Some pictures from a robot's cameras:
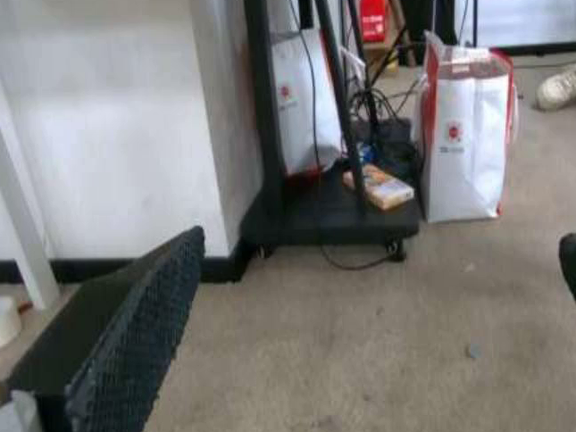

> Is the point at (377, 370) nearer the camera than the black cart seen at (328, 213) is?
yes
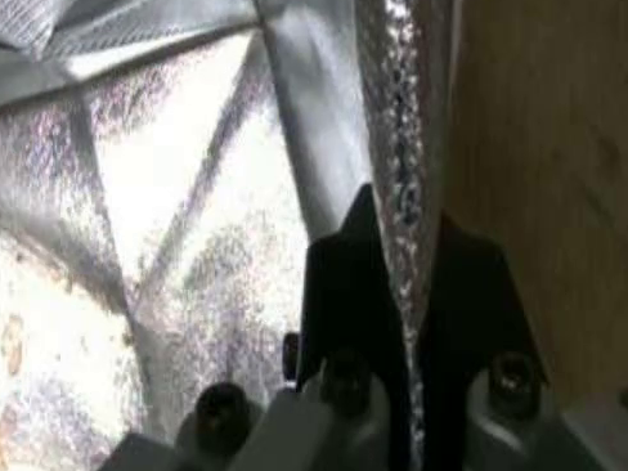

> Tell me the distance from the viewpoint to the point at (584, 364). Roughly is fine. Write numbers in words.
fifty-seven centimetres
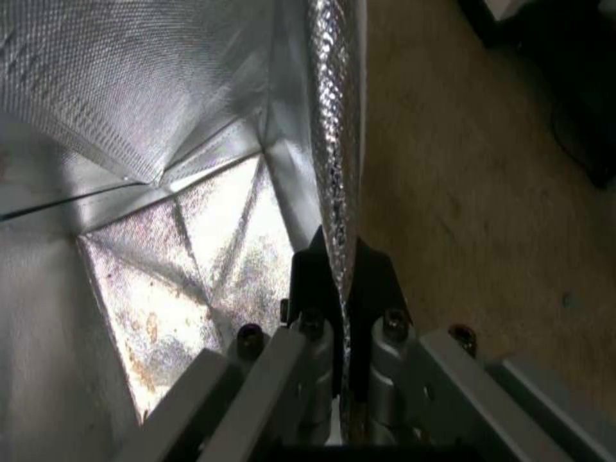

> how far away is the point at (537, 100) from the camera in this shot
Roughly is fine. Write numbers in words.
eighty-one centimetres
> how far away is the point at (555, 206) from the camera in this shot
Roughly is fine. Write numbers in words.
seventy-two centimetres
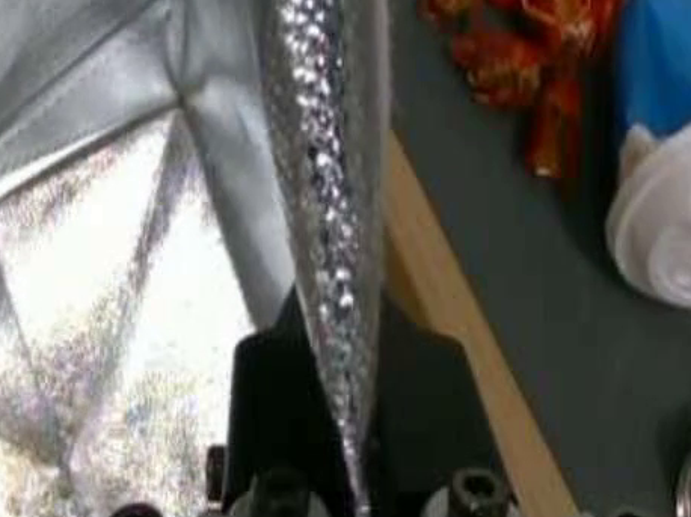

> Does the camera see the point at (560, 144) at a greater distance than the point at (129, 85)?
yes
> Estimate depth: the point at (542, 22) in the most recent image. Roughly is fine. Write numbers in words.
thirty-six centimetres
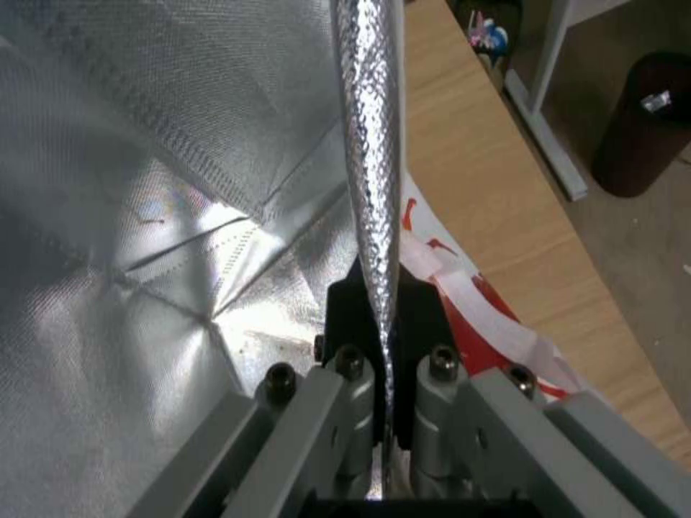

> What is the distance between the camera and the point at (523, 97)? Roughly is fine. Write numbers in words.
one hundred thirty centimetres
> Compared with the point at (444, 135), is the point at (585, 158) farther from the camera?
yes
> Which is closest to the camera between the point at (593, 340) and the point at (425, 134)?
the point at (593, 340)
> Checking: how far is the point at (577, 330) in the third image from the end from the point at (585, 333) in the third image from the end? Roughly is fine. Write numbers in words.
two centimetres
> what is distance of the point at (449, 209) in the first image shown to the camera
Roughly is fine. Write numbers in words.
one hundred five centimetres
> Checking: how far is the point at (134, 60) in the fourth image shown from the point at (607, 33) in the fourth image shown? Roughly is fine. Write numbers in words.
twenty-five centimetres
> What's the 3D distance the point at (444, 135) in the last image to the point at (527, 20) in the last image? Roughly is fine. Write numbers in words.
one hundred forty-two centimetres
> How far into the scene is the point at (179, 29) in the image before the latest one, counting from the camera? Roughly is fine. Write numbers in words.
twenty-three centimetres
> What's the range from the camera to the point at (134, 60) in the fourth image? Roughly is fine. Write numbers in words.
twenty-three centimetres
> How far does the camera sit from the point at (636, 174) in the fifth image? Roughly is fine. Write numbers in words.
one hundred six centimetres
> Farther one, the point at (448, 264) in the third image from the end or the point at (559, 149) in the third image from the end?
the point at (559, 149) in the third image from the end
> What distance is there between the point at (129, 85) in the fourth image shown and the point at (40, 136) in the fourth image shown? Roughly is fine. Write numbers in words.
three centimetres
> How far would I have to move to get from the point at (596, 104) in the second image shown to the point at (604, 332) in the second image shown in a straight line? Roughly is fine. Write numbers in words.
nineteen centimetres
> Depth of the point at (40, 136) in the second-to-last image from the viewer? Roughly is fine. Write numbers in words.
twenty-four centimetres
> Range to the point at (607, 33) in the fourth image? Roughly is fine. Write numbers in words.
thirty-eight centimetres
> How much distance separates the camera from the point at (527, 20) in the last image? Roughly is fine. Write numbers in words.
one hundred forty-nine centimetres
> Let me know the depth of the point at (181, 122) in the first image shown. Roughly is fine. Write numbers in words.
ninety-one centimetres
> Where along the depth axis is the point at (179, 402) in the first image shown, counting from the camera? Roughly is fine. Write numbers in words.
seventy-four centimetres
